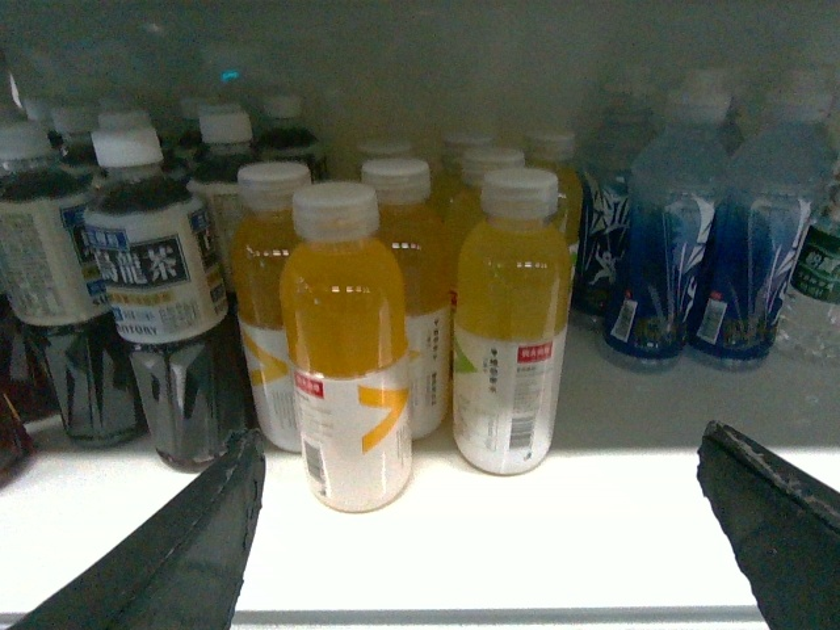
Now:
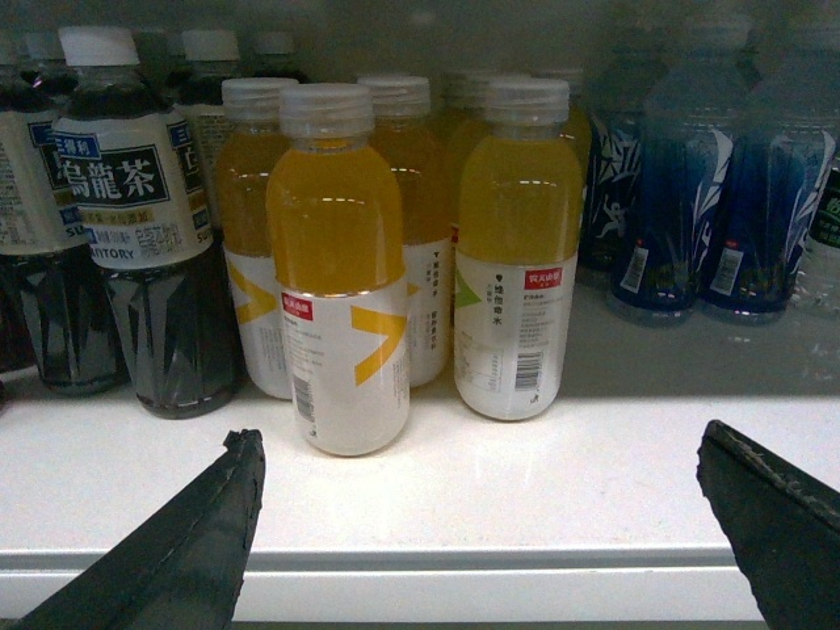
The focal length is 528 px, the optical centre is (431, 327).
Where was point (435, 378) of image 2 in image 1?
[435, 429]
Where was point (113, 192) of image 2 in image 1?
[139, 278]
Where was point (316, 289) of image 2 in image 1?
[327, 370]
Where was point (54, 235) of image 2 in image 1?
[81, 306]
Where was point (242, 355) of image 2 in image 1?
[254, 410]
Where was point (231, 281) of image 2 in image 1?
[244, 346]
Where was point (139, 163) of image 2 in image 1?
[163, 251]
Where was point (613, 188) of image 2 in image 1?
[604, 238]
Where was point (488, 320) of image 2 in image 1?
[484, 388]
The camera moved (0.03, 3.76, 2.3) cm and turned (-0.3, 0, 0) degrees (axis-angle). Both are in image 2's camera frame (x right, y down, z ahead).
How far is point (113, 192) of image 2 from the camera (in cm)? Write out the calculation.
In image 1: (139, 278)
Lens distortion: small
With the camera's turn undone = (139, 278) rotated by (0.3, 0, 0) degrees = (139, 275)
Disparity in y = 275 - 192 = 83 px
Pixels from centre = 275 - 327 = -52 px
Depth = (focal length * move down - pixels from centre * move ahead) / disparity = (528 * 3.76 - (-52) * 2.3) / 83 = (1985.28 - (-119.6)) / 83 = 2104.88 / 83 = 25.4 cm
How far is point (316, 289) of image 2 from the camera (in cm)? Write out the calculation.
In image 1: (327, 370)
Lens distortion: small
With the camera's turn undone = (327, 370) rotated by (0.3, 0, 0) degrees = (327, 367)
Disparity in y = 367 - 289 = 78 px
Pixels from centre = 367 - 327 = 40 px
Depth = (focal length * move down - pixels from centre * move ahead) / disparity = (528 * 3.76 - 40 * 2.3) / 78 = (1985.28 - 92) / 78 = 1893.28 / 78 = 24.3 cm
